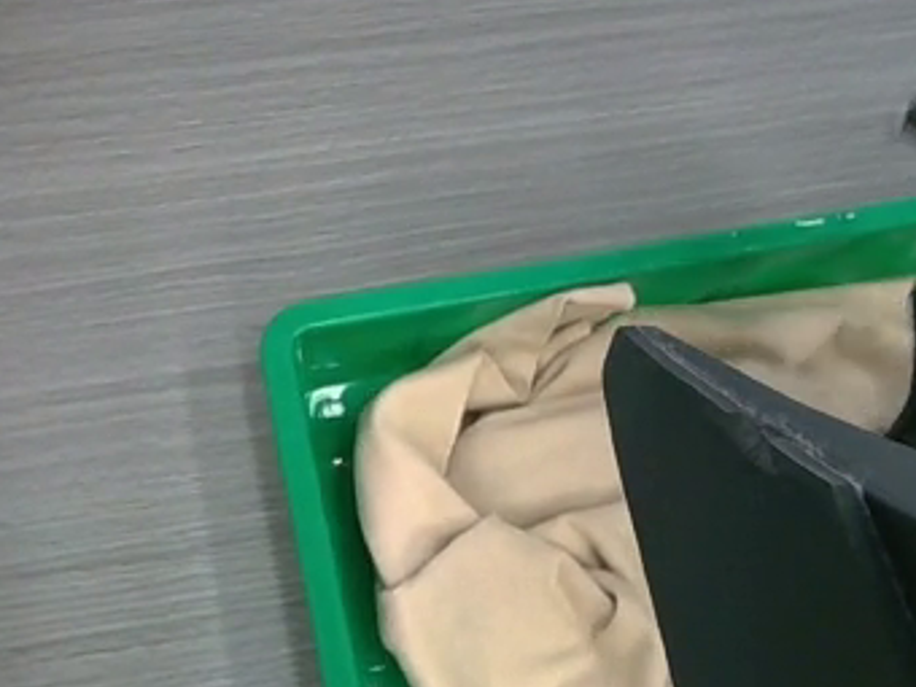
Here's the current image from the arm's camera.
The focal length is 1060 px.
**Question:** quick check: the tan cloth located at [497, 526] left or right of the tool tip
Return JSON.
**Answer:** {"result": "right"}

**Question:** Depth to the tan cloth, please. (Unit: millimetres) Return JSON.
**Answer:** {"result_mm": 365}

